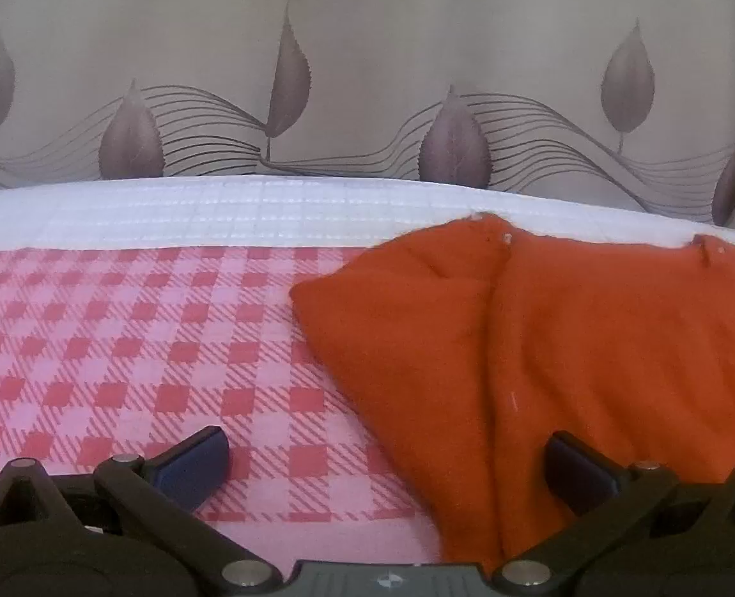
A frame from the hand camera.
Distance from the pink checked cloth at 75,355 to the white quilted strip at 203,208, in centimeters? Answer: 13.8 centimeters
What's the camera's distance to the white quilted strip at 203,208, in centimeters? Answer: 28.5 centimeters
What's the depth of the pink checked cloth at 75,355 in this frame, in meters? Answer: 0.174 meters
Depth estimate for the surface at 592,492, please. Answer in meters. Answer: 0.101 meters
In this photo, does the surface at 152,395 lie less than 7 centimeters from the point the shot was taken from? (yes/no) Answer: No
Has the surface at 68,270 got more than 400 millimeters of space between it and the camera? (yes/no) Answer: No
